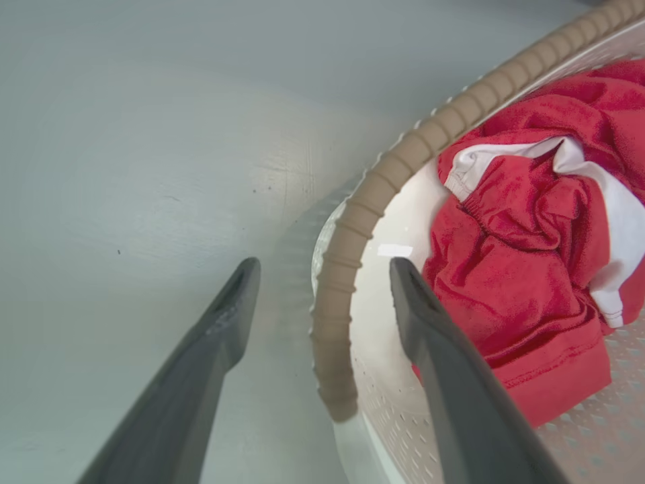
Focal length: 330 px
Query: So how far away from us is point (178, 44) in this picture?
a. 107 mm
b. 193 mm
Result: b
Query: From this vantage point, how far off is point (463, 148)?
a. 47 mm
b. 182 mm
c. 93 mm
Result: b
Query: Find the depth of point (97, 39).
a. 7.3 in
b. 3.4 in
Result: a
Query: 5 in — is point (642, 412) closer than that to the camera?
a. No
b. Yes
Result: a
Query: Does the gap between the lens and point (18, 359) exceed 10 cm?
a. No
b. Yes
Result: b
